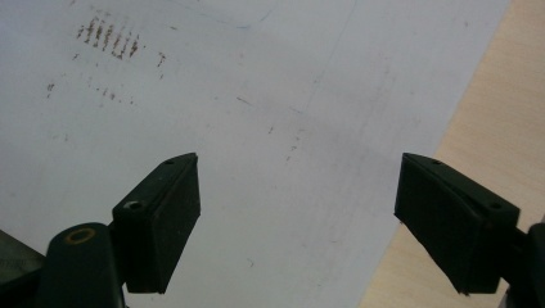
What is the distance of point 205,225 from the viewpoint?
0.903 ft

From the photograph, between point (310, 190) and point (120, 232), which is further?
point (310, 190)

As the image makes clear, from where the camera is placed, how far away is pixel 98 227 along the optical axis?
0.070 metres

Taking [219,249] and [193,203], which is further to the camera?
[219,249]

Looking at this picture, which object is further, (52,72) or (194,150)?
(52,72)

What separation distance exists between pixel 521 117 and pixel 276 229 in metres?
0.251

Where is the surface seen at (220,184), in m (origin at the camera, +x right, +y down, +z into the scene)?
(-0.051, 0.030, 0.275)

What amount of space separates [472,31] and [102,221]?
404mm

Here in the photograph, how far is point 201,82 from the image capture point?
0.922 feet

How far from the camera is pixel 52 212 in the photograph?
297 mm

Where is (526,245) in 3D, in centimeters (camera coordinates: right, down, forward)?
(5.7, 2.1, 6.2)

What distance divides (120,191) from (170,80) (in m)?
0.127

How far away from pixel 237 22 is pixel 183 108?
0.334 feet

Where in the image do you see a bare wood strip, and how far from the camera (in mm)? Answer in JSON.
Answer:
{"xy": [474, 128], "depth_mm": 263}

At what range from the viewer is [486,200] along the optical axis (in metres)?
0.069

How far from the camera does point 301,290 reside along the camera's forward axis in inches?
10.29

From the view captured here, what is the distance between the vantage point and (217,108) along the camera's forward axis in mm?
278

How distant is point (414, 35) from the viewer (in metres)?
0.257
